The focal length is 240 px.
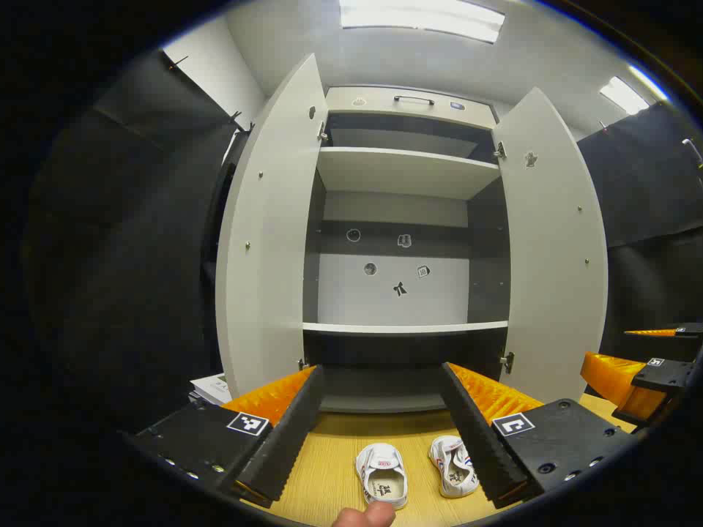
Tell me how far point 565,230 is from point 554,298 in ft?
0.426

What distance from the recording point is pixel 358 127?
57.4 centimetres

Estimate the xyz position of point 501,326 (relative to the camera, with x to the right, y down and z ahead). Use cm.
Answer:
(30.9, 15.1, 39.8)

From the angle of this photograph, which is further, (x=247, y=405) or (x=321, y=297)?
(x=321, y=297)

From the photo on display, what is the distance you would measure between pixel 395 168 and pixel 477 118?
0.302 meters

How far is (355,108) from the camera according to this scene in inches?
19.56

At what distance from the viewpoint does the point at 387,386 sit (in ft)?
1.629

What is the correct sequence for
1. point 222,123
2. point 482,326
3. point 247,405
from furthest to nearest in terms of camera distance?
point 222,123 > point 482,326 > point 247,405

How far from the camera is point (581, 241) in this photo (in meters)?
0.217

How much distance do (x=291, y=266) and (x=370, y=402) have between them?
0.353 meters

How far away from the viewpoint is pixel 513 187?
39.7 cm

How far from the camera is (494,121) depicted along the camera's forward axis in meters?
0.451

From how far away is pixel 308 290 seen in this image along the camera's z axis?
579 mm

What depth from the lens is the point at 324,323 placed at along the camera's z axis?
69.8 cm

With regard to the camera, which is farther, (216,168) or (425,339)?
(216,168)

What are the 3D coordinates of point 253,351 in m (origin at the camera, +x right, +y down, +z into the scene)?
(-0.116, 0.111, 0.233)

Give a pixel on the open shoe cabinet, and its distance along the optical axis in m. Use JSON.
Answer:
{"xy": [403, 172], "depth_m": 0.563}

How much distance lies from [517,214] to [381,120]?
45.1 centimetres
